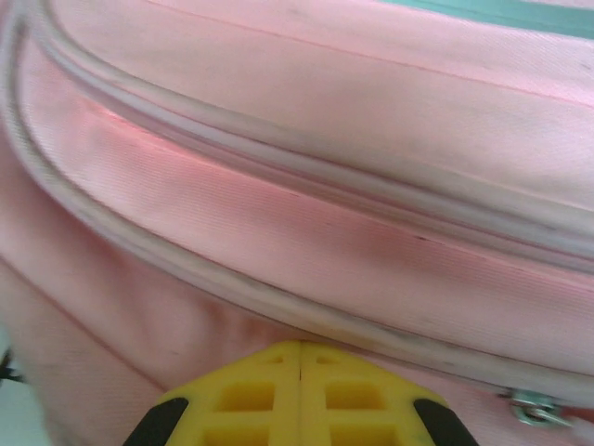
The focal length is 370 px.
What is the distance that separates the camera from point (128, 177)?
0.359 ft

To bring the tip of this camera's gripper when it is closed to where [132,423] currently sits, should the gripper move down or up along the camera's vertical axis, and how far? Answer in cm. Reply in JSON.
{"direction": "down", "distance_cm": 2.0}

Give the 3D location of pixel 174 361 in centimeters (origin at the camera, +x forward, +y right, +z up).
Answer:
(10.2, -3.4, -3.8)

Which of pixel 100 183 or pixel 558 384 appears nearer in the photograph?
pixel 558 384

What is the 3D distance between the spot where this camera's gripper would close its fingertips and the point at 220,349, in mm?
23

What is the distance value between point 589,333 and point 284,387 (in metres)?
0.072

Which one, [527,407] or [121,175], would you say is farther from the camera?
[121,175]

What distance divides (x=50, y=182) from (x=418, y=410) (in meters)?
0.119

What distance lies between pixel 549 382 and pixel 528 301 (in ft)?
0.060

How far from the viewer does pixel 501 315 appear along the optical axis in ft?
0.287

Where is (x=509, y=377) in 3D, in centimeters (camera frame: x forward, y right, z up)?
(8.5, 5.0, -3.6)

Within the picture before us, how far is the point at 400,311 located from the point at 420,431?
1.46 inches

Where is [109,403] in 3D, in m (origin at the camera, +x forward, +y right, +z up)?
(0.101, -0.052, -0.049)

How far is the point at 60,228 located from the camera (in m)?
0.117

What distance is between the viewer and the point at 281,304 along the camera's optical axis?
0.093m

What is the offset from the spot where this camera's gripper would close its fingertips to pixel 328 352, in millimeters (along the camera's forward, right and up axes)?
(-10, 6, 5)

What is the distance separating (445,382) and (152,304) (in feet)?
0.268

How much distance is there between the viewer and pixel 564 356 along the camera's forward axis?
0.084m

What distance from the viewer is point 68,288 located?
111mm

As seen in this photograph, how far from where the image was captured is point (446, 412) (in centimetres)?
6.0

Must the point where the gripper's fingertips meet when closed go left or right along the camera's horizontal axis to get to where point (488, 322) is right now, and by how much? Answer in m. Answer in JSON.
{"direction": "right", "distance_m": 0.045}

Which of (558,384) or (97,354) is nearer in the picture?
(558,384)

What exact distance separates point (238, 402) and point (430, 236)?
0.205 ft

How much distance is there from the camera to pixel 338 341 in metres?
0.091

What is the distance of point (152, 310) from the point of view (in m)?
0.106
